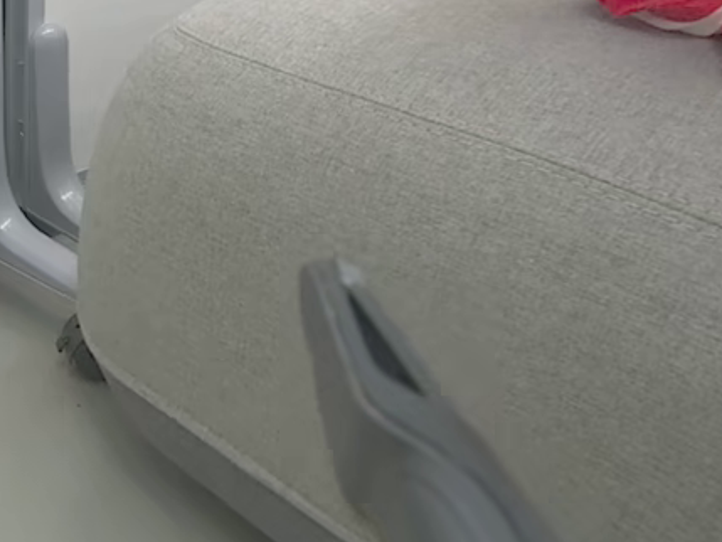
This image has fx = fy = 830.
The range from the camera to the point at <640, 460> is 33 centimetres.
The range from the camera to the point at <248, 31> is 42 centimetres.
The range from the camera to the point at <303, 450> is 43 centimetres.
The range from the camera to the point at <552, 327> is 33 centimetres.
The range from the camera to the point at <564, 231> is 33 centimetres.
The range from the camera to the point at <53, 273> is 66 centimetres.
